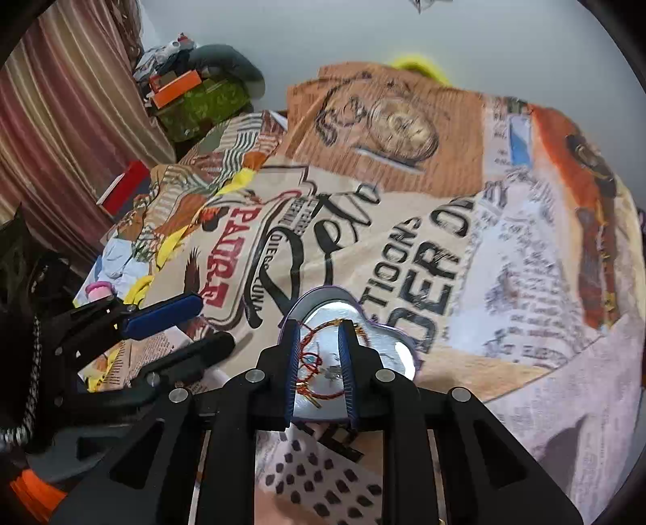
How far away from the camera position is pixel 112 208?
79.2 centimetres

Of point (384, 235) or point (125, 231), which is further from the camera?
point (125, 231)

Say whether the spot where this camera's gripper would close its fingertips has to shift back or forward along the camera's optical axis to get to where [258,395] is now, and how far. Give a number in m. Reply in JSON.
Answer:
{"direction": "back", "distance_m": 0.058}

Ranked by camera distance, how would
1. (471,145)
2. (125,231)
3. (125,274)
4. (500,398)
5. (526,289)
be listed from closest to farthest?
(500,398)
(526,289)
(471,145)
(125,274)
(125,231)

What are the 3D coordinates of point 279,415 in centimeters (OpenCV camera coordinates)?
(-1.1, 4.4, 6.4)

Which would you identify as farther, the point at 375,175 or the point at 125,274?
the point at 125,274

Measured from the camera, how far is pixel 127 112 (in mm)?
1002

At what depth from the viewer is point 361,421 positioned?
0.065m

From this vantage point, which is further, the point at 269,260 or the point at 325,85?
the point at 325,85

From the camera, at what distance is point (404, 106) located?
36.6 cm

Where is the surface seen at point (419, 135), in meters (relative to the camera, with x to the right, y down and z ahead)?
(0.180, -0.228, 0.360)

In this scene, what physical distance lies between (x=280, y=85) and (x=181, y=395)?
1616 mm

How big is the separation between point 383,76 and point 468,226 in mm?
389

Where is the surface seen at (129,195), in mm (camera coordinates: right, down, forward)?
(-812, -314, 836)

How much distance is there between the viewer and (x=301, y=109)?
399 millimetres

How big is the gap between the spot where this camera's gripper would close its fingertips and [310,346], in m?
0.050

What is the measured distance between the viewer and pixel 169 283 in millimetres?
284

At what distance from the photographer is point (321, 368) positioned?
0.536 ft

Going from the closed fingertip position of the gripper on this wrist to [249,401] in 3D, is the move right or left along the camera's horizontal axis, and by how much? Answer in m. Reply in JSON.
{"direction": "left", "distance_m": 0.021}

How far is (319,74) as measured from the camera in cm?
47.6

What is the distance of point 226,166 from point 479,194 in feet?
2.545

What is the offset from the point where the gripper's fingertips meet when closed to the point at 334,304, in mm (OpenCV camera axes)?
(14, -9, 54)

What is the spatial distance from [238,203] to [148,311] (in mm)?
199

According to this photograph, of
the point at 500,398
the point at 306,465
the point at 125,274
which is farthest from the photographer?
the point at 125,274

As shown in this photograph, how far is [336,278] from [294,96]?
0.404 m

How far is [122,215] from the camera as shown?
82.8 centimetres

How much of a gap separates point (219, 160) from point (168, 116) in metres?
0.837
